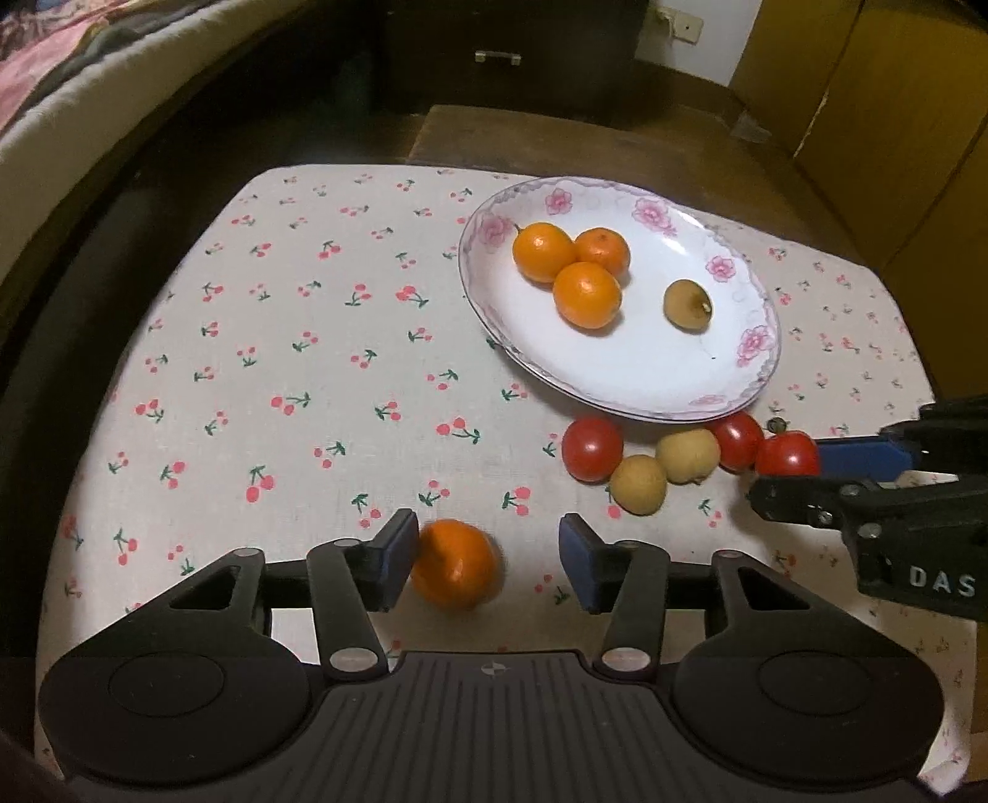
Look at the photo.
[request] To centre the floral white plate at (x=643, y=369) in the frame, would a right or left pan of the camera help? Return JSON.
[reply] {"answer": "right"}
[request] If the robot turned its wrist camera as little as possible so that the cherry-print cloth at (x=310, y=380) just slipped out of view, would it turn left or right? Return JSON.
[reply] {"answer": "right"}
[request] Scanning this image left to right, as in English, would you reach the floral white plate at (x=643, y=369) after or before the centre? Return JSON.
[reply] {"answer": "after"}
